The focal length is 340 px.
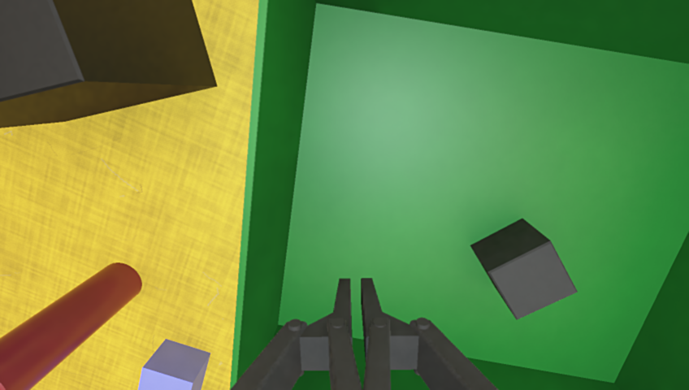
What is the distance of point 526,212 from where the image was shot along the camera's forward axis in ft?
0.640

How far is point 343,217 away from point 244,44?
0.108 metres

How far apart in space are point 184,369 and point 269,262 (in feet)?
0.399

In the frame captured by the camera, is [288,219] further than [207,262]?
No

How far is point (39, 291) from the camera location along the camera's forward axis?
234 mm

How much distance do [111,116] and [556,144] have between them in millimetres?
248

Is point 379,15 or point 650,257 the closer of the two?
point 379,15

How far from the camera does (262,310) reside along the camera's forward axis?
166 millimetres

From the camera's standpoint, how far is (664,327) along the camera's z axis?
19.7 centimetres

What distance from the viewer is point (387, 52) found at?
17.5 cm

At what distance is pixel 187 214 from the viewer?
21.1cm

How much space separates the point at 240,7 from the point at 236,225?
0.396 feet

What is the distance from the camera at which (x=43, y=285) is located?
0.233 m

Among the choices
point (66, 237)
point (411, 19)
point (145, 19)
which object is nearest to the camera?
point (145, 19)

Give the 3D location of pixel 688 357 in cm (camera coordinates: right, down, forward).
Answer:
(18.2, 8.6, 18.1)

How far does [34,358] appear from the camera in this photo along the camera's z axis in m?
0.154

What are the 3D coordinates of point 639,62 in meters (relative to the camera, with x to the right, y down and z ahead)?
(0.146, -0.065, 0.170)
